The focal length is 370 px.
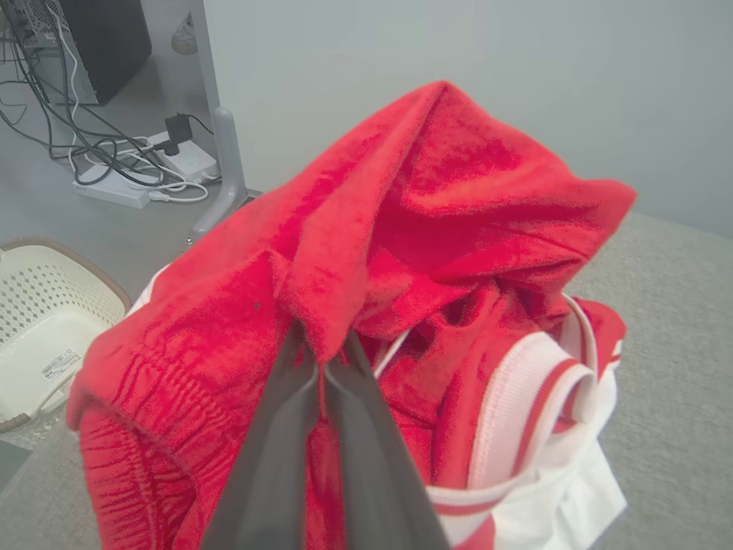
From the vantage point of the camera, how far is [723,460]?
173 millimetres

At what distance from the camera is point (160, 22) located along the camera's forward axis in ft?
5.797

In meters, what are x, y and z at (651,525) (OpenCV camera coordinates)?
(0.115, 0.101, 0.152)

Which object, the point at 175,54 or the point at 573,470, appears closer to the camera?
the point at 573,470

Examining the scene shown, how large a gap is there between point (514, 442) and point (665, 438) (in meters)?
0.118

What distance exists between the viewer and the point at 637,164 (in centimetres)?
54.1

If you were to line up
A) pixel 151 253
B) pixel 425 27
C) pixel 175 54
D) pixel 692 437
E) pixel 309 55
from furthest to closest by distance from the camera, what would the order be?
pixel 175 54
pixel 151 253
pixel 309 55
pixel 425 27
pixel 692 437

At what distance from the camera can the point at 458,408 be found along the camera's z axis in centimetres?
11.7

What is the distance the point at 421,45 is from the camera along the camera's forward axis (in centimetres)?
51.3

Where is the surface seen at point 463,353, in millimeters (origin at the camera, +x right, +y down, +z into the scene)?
(30, 25, 122)

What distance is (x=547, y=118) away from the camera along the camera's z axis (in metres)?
0.533

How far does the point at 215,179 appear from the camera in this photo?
921 mm

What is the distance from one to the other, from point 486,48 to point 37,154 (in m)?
1.168

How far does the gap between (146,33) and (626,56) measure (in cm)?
172.9

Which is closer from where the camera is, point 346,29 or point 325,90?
point 346,29

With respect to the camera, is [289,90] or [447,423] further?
[289,90]

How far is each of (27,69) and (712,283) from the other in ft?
5.093

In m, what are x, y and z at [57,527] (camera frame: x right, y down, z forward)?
(-0.128, 0.105, 0.134)

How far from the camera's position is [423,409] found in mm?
119

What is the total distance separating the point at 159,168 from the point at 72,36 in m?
0.536

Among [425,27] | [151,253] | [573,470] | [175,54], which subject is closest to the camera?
[573,470]

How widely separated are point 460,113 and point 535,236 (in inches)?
1.83

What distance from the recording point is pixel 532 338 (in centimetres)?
13.6
